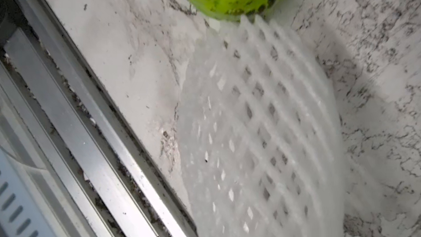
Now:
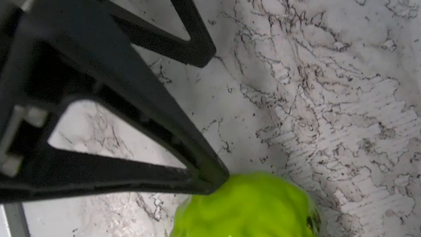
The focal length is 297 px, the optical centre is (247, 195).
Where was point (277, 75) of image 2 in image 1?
out of view
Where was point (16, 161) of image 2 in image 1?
moved
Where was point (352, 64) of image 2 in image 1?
out of view
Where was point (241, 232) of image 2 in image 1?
out of view
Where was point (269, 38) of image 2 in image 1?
out of view
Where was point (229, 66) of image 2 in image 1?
out of view
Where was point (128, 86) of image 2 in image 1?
moved
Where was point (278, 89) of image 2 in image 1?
out of view
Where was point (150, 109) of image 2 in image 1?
moved
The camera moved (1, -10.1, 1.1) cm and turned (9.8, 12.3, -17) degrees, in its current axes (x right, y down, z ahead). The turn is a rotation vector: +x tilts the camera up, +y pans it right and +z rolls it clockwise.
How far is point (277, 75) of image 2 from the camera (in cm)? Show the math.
Match in image 1: out of view, so can't triangulate
Depth: about 20.2 cm
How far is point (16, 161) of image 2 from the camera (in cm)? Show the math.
Match in image 1: it moved, so can't triangulate
Depth: about 8.6 cm
